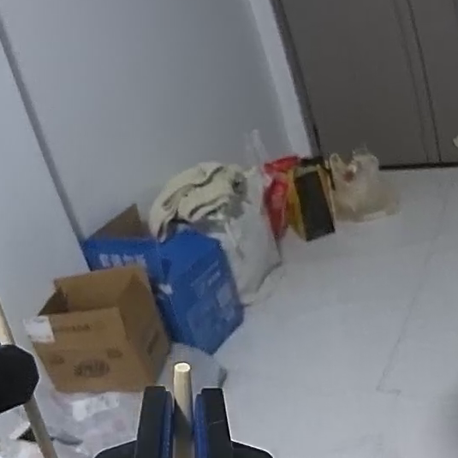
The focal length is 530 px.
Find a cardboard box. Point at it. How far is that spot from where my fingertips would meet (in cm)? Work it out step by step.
Where the fingertips would meet: at (188, 412), depth ≈ 12.9 cm
Cardboard box: at (95, 335), depth ≈ 109.6 cm
Forward = object depth - fingertip depth = 109.6 - 12.9 = 96.7 cm
Right of the fingertips ≈ -18.9 cm
Down from the fingertips ≈ 10.7 cm
Straight-line distance = sqrt(forward^2 + right^2 + down^2) = sqrt(96.7^2 + (-18.9)^2 + 10.7^2) = 99.1 cm
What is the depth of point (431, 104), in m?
2.02
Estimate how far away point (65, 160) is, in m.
1.34
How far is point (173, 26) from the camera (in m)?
1.71
